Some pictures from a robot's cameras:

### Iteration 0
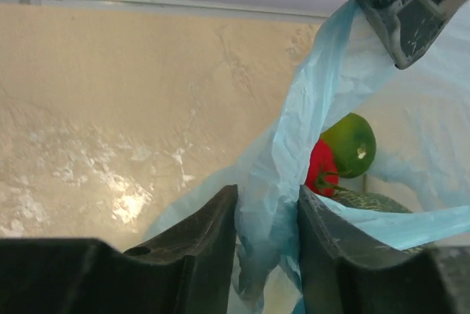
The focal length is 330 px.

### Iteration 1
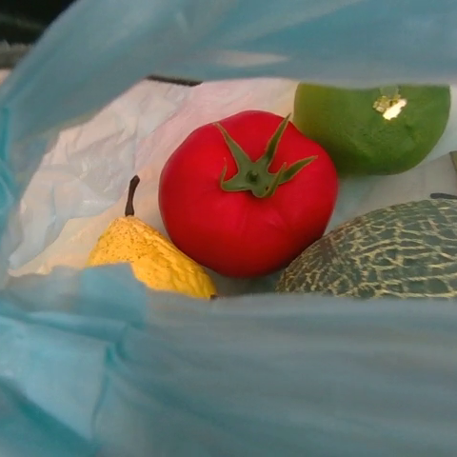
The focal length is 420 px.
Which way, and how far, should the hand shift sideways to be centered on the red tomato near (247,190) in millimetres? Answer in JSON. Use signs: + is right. {"right_mm": 37}
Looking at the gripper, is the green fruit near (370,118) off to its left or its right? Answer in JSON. {"value": "right"}
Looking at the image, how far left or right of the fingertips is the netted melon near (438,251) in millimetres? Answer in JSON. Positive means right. {"right_mm": 79}
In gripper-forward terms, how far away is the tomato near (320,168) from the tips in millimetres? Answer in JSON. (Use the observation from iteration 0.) {"value_mm": 125}
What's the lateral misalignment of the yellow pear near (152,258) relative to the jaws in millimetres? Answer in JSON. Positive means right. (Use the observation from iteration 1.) {"right_mm": -5}
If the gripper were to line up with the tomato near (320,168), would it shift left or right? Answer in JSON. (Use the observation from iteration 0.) {"value": "right"}
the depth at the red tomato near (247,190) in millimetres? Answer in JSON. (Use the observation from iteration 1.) {"value_mm": 182}
